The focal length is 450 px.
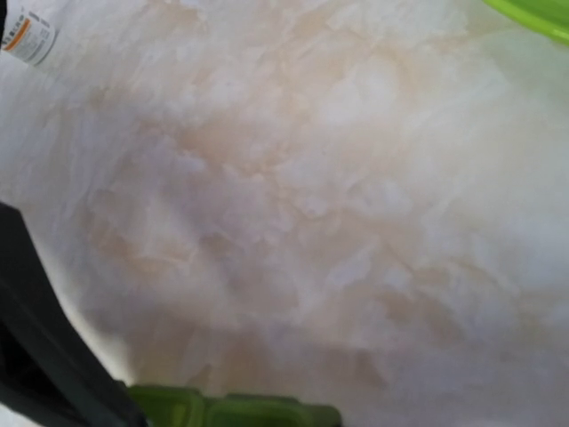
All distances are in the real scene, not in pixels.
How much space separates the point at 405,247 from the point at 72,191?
0.541 ft

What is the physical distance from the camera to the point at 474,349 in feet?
0.327

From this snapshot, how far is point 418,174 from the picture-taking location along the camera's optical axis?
0.397ft

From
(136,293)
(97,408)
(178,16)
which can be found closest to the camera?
(97,408)

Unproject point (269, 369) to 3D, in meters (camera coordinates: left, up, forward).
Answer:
(0.003, -0.045, 0.126)

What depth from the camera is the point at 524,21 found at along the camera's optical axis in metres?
0.099

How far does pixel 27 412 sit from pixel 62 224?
103 mm

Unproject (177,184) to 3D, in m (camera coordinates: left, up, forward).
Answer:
(0.039, 0.011, 0.170)

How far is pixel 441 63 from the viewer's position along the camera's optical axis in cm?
12.7

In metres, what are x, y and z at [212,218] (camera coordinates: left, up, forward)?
(0.023, -0.001, 0.155)

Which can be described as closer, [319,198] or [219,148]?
[319,198]

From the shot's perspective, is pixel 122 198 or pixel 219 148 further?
pixel 122 198

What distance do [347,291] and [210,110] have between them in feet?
0.304

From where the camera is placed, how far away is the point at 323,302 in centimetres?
12.4

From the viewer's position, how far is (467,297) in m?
0.104

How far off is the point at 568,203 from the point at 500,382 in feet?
0.148

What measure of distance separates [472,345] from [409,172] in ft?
0.161

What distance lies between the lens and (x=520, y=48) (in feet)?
0.378

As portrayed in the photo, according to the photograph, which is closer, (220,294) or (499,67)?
(499,67)

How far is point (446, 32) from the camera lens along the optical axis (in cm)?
12.9

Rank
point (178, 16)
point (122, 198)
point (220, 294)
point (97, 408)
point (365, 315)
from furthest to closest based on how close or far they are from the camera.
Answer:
point (178, 16), point (122, 198), point (220, 294), point (365, 315), point (97, 408)

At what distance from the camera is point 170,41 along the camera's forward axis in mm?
206

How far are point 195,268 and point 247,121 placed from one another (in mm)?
55
